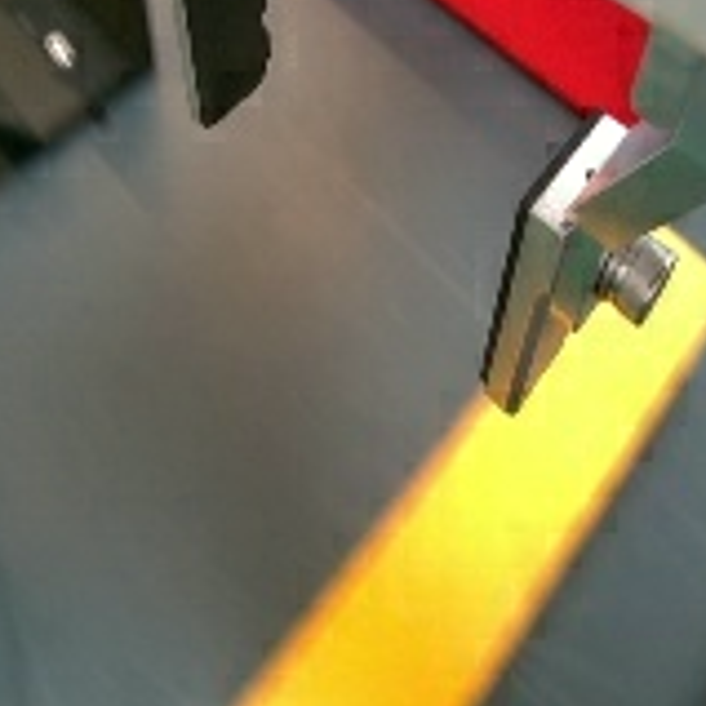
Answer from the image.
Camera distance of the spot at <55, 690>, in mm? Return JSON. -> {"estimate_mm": 193}
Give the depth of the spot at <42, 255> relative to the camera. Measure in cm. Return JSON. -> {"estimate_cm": 25.5}
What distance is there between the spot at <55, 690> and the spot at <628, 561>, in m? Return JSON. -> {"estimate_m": 0.177}
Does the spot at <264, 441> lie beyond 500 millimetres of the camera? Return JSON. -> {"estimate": false}
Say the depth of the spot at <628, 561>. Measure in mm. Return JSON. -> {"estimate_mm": 225}
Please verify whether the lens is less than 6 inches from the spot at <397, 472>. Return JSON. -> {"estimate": false}
